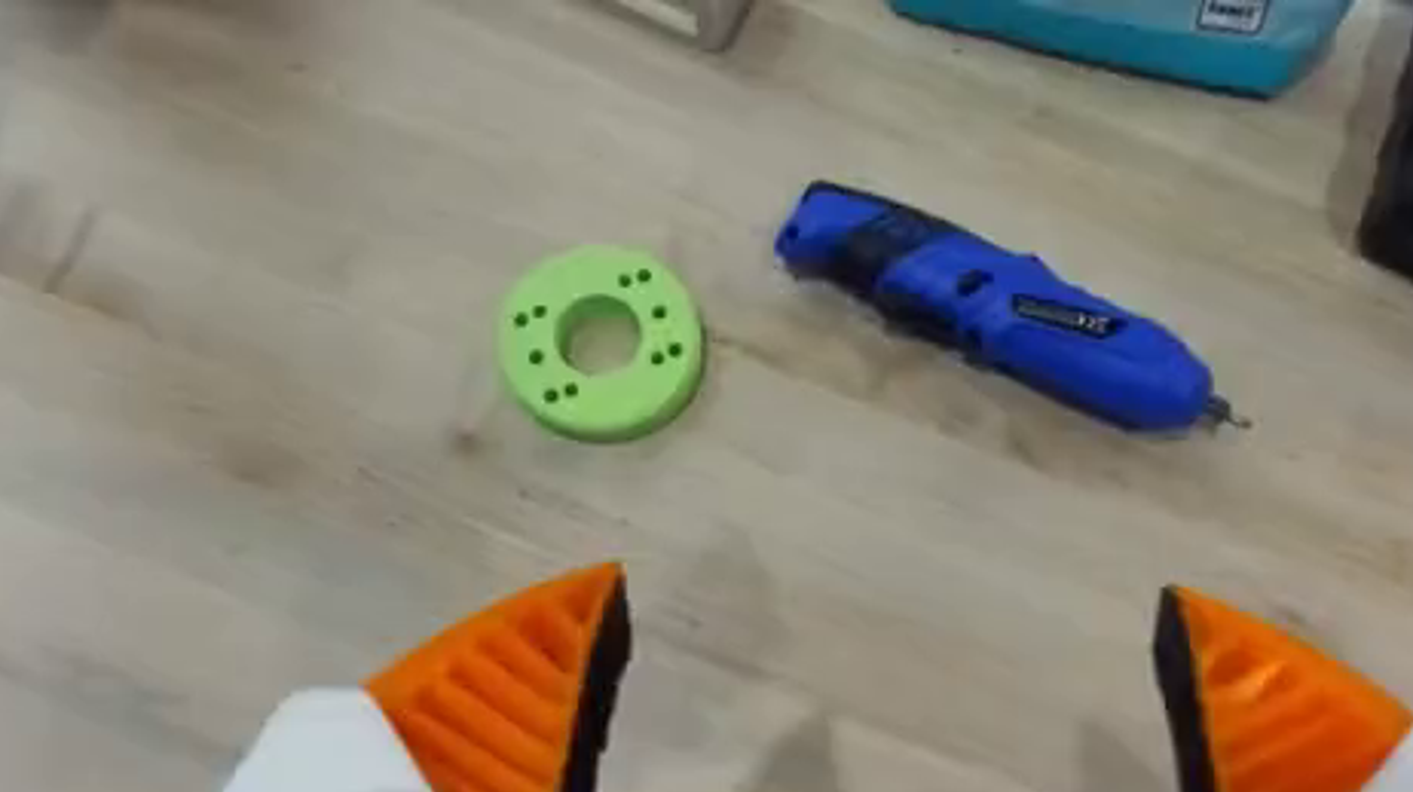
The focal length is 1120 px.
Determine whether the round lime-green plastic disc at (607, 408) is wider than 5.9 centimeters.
yep
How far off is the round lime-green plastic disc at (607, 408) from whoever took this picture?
roughly 19.3 inches
